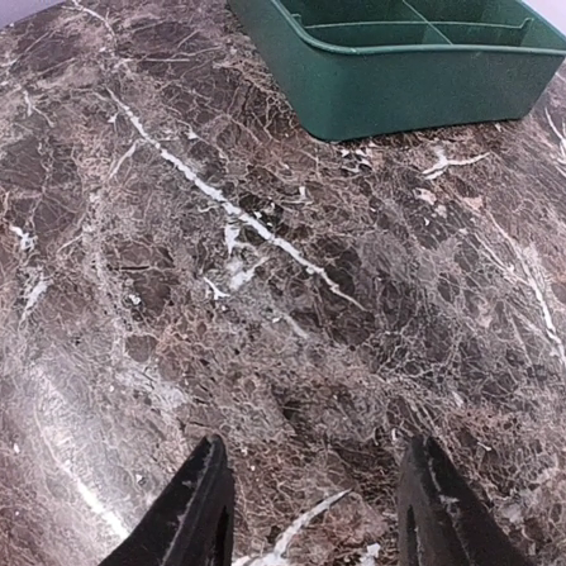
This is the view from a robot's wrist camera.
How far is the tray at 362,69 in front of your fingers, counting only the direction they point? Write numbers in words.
twenty-one centimetres
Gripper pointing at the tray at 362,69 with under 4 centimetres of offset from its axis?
no
